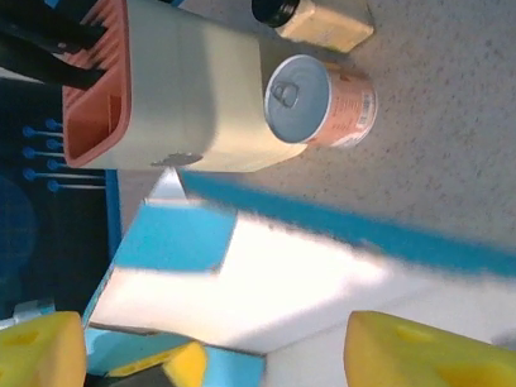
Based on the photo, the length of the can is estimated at 97 millimetres.
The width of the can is 64 millimetres.
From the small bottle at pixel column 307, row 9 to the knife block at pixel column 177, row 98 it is 122 millimetres.
